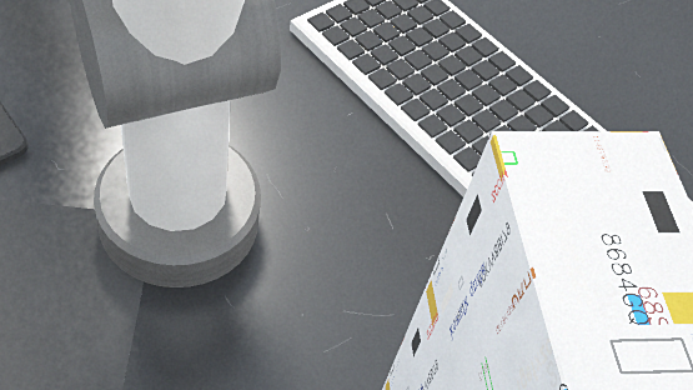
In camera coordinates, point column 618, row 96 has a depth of 69.2 cm.
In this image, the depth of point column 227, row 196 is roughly 53.6 cm.
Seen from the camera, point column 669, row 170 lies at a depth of 27.8 cm.
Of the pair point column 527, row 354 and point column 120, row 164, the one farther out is point column 120, row 164.
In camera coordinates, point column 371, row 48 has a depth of 66.4 cm.
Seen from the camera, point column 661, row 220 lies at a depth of 26.5 cm.
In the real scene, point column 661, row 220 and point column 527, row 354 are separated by 6.0 cm, point to point.
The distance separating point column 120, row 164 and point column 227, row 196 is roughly 7.5 cm.
